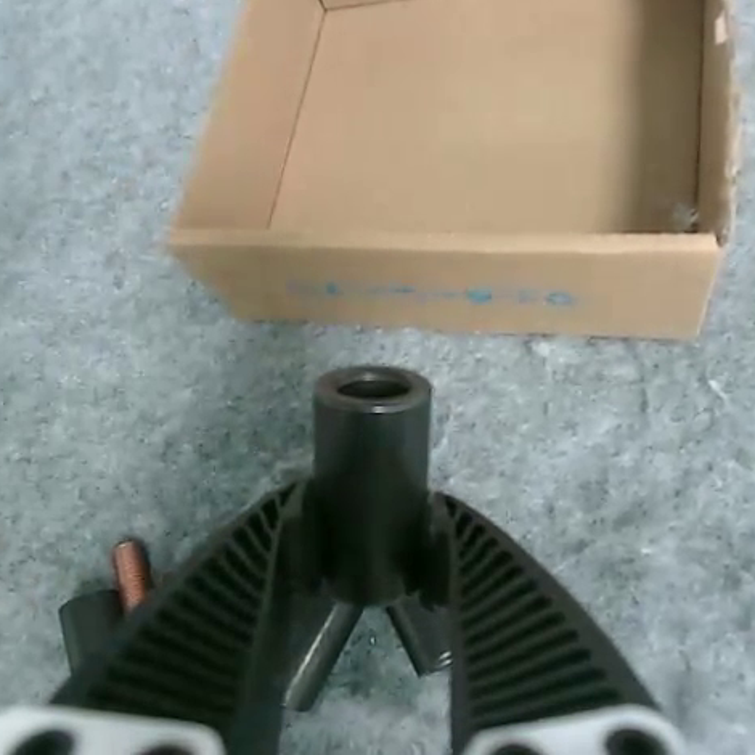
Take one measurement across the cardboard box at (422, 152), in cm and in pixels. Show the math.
Physical span ≈ 15.3 cm
Endpoints: (200, 145), (734, 163)
Span in the image = √((734 − 200)² + (163 − 145)²) = 534 px
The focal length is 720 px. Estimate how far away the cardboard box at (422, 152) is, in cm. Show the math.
Depth = focal length × physical span / span in the image = 720 × 15.3 / 534 = 20.6 cm
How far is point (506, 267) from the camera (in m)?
0.188
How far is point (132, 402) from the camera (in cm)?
25.5
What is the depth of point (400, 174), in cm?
26.1
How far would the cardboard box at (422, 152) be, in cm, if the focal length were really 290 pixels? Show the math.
Depth = focal length × physical span / span in the image = 290 × 15.3 / 534 = 8.3 cm
